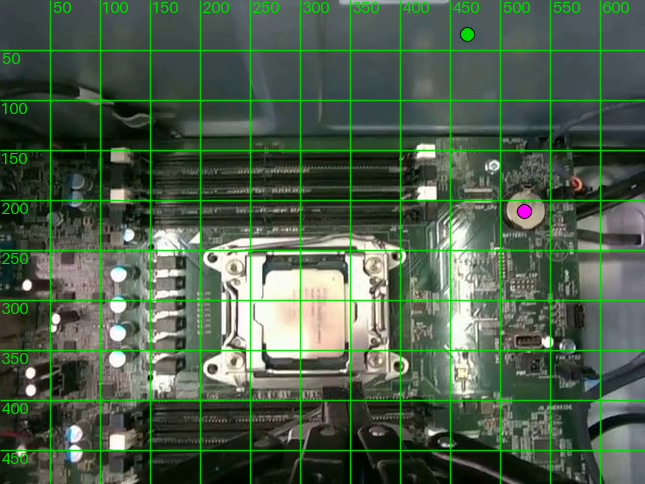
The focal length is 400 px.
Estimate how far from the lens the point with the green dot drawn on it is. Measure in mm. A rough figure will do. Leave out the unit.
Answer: 123
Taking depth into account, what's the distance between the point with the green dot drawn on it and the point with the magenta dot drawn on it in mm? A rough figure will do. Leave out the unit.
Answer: 110
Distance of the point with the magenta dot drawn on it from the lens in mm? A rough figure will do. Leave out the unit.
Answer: 202
